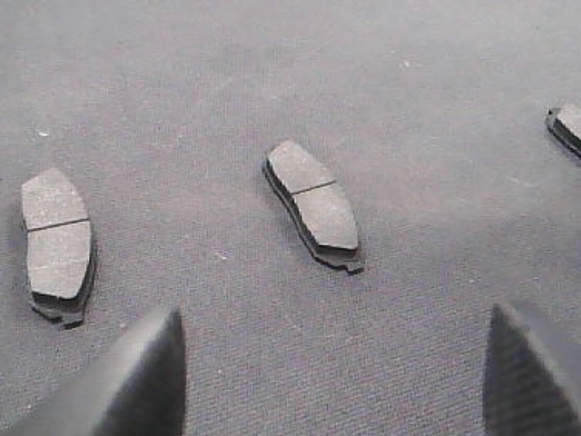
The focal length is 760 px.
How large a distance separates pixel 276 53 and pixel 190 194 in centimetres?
17.5

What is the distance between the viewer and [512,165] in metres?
0.511

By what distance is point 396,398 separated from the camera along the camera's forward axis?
379mm

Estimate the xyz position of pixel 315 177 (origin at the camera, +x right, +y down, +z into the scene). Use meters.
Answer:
(0.015, -0.025, 0.471)

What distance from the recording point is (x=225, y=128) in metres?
0.522

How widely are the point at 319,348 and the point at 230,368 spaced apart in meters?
0.047

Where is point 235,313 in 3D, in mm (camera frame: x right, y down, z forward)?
(-29, 51, 410)

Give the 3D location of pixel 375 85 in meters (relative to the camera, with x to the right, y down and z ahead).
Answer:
(0.064, -0.101, 0.570)

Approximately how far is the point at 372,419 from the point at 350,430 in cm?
1.2

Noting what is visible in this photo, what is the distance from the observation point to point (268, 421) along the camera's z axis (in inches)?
14.50

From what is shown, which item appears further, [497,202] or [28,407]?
[497,202]

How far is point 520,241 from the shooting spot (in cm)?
46.0

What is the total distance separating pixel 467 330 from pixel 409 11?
1.136ft

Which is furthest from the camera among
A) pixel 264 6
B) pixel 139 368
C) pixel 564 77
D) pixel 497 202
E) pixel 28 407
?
pixel 264 6

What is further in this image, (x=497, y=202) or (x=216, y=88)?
(x=216, y=88)

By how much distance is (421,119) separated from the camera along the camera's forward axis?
0.542 metres

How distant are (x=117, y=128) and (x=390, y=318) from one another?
0.228 m

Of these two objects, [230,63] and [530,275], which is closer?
[530,275]

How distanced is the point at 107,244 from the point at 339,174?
0.152 meters

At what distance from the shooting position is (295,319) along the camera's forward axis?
410 millimetres

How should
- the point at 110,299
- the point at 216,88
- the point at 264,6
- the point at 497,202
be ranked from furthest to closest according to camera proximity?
the point at 264,6
the point at 216,88
the point at 497,202
the point at 110,299

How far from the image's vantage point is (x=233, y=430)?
364mm

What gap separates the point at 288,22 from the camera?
2.065ft
